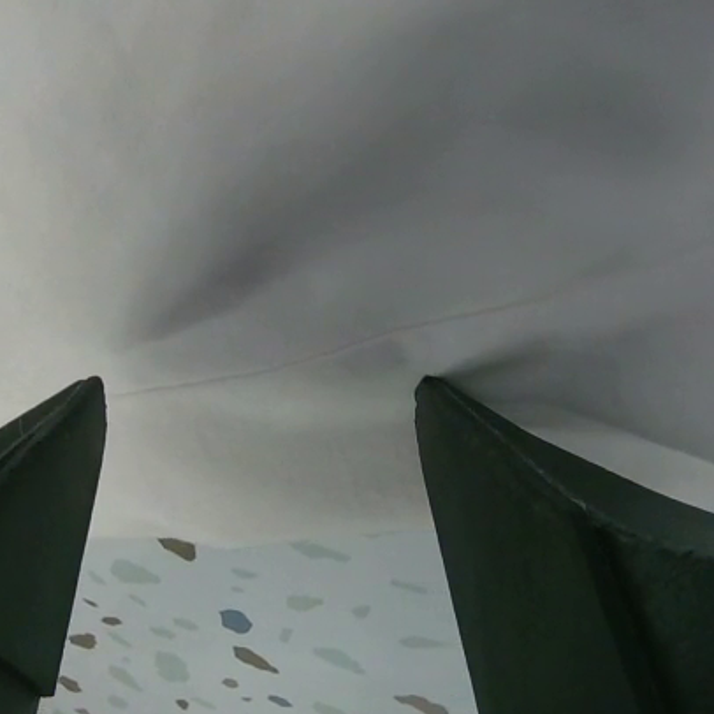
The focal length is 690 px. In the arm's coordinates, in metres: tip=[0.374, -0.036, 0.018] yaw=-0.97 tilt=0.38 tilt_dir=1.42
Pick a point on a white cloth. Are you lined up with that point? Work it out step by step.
White cloth: pixel (259, 153)
Where the gripper would land: (274, 365)
Offset right in the image ~ -0.002 m
Offset up in the image ~ 0.051 m
Image right, in the arm's axes = (cos(yaw), sin(yaw)) = (cos(-0.97), sin(-0.97)) = (0.565, -0.825)
Image up, in the arm's axes = (-sin(yaw), cos(yaw)) = (0.825, 0.565)
Move = offset right * image right + offset up * image up = -0.002 * (0.565, -0.825) + 0.051 * (0.825, 0.565) = (0.041, 0.030) m
Goal = tip + move = (0.374, -0.036) + (0.041, 0.030) = (0.415, -0.006) m
Distance to move = sqrt(0.041**2 + 0.030**2) = 0.051 m
Lined up (within 0.02 m)? 0.051 >= 0.02, so no
